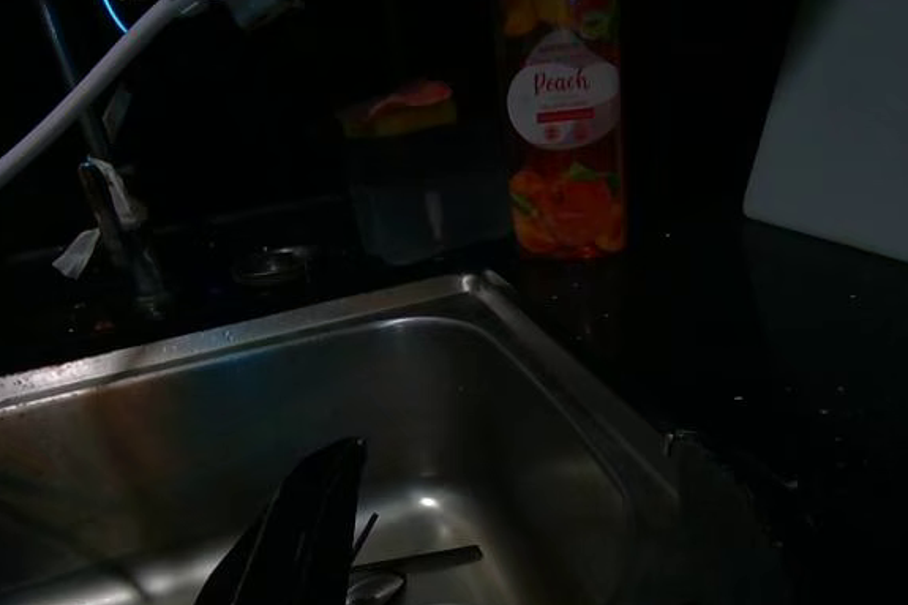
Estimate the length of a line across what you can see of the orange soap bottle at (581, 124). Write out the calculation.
Actual size: about 7.7 cm
Edge pixels: (511, 126), (620, 123)
Size in the image = sqrt((620 - 511)^2 + (126 - 123)^2) = 109 px
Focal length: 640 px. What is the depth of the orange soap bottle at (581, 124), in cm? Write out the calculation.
Depth = focal length * actual size / size in the image = 640 * 7.7 / 109 = 45.2 cm
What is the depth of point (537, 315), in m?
0.443
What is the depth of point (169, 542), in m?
0.559
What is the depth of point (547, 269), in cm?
49.9
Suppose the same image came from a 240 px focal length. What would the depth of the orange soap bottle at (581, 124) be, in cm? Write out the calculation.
Depth = focal length * actual size / size in the image = 240 * 7.7 / 109 = 17.0 cm
